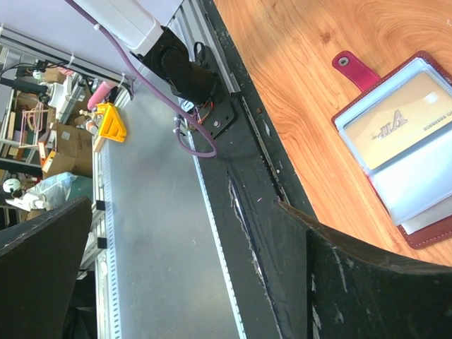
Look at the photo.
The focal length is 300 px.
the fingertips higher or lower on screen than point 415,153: lower
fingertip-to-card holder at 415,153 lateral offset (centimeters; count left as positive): -20.4
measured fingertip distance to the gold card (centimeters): 25.4
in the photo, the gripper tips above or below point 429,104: below
